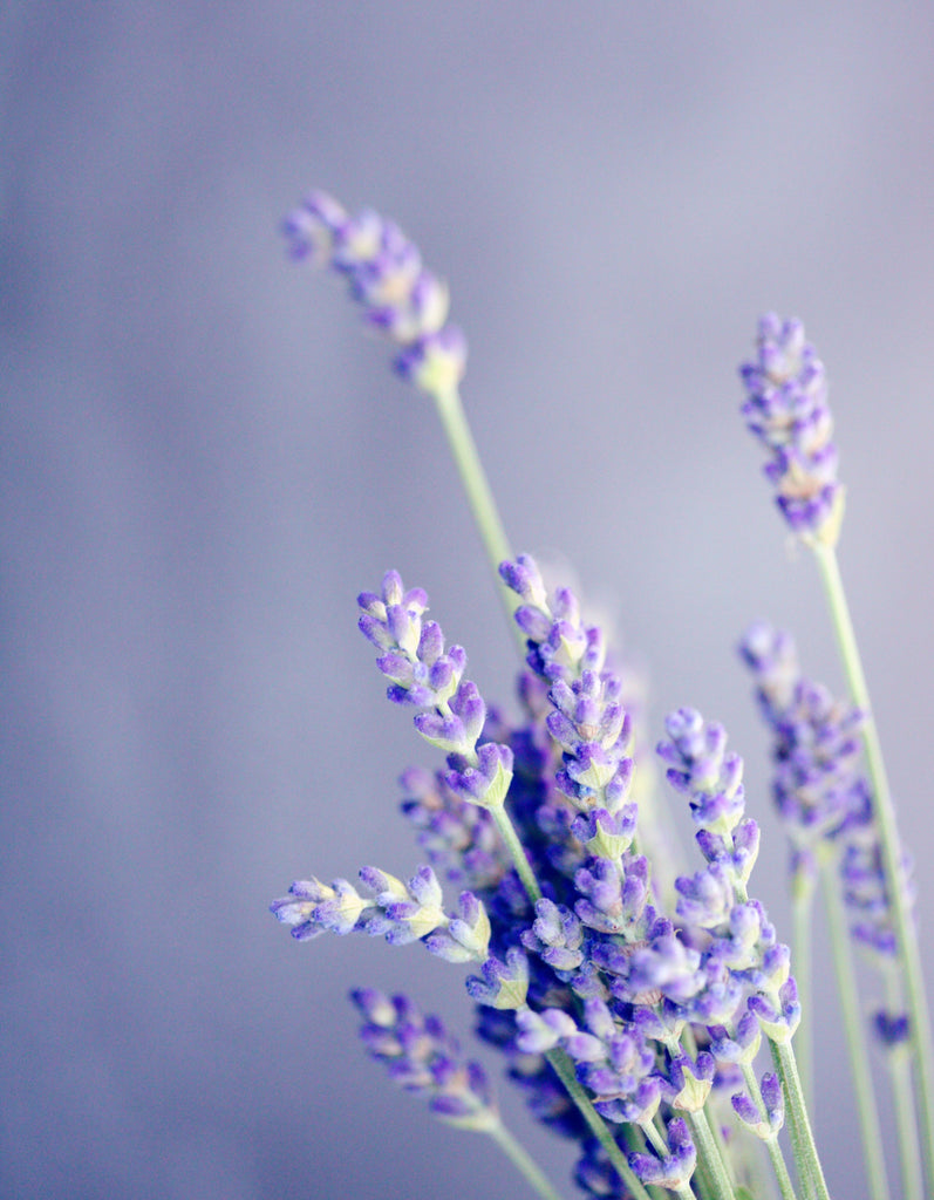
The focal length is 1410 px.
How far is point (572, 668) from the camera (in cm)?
23.1
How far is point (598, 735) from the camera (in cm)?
22.7
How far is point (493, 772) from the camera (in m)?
0.230
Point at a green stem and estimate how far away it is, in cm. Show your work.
Location: (478, 493)
Endpoints: (447, 393), (524, 647)
Size in pixels = √((524 − 447)² + (647 − 393)²) = 265 px
Real size ≈ 4.7 cm
Depth = focal length × real size ÷ size in pixels = 1410 × 4.7 ÷ 265 = 25.0 cm
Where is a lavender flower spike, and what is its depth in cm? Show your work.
Location: (795, 429)
Endpoints: (769, 313), (822, 541)
Size in pixels = √((822 − 769)² + (541 − 313)²) = 234 px
Real size ≈ 4.2 cm
Depth = focal length × real size ÷ size in pixels = 1410 × 4.2 ÷ 234 = 25.3 cm
